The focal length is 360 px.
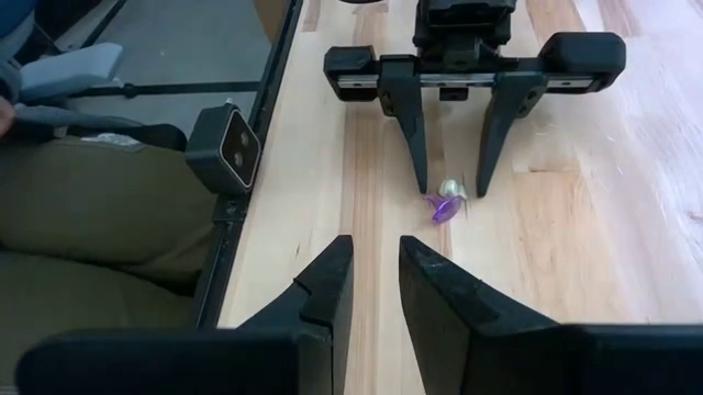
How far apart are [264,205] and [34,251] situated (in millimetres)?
480

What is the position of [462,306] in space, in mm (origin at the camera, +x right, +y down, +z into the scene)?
(21, 20, 66)

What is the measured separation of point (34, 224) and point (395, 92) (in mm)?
564

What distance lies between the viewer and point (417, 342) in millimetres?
88

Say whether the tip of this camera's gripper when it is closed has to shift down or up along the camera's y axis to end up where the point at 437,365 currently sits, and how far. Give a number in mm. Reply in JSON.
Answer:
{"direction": "down", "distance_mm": 18}

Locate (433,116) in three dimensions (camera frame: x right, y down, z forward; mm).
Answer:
(66, -63, 282)

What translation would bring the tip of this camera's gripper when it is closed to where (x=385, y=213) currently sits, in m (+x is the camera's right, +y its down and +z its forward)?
(0.013, -0.007, 0.131)

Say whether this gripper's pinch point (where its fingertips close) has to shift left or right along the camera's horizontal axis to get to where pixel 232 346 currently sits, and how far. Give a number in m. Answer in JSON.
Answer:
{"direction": "left", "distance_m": 0.022}

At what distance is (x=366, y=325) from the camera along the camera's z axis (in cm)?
20.3

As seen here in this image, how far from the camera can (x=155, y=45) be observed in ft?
6.419

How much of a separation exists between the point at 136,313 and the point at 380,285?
388 mm

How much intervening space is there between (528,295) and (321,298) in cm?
17.4

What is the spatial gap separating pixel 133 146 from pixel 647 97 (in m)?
0.639

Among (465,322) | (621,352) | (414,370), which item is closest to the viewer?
(621,352)

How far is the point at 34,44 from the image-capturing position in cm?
188.3

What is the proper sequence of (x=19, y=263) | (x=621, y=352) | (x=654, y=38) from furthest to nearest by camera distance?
(x=19, y=263) > (x=654, y=38) > (x=621, y=352)

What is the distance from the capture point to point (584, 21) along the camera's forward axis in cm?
32.2

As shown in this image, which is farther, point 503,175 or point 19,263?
point 19,263

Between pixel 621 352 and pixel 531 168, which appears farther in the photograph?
pixel 531 168

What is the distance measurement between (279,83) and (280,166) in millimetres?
96

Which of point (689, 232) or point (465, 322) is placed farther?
point (689, 232)

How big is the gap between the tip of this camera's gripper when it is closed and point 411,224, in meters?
0.128

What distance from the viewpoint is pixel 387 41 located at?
34.3 centimetres

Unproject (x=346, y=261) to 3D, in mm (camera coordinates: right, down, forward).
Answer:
(-1, 16, 86)

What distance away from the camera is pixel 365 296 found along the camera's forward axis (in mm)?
212

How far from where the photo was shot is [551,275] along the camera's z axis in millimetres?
204

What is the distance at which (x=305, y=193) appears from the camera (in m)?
0.258
